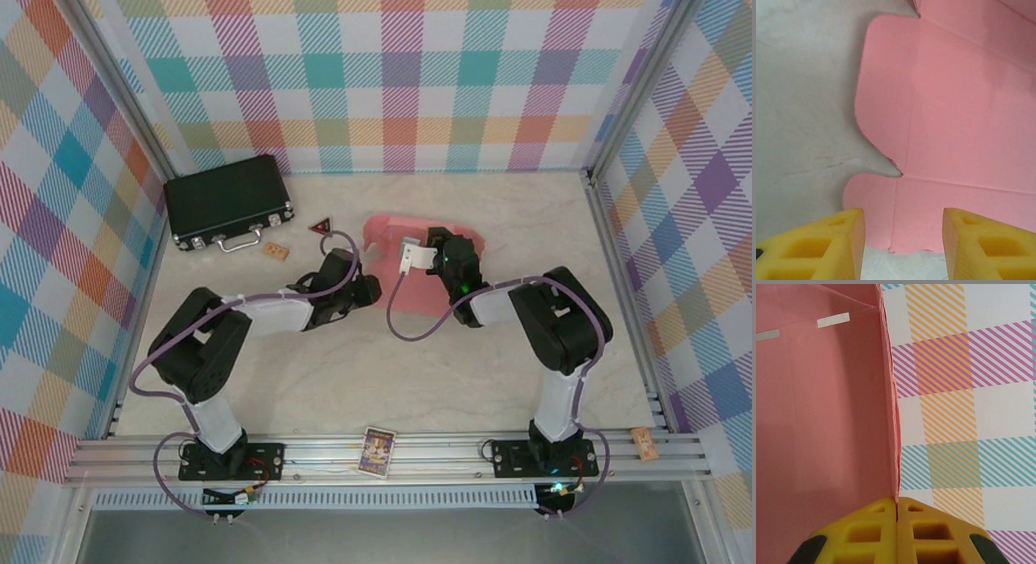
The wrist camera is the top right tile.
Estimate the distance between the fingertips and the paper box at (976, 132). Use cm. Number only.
10.2

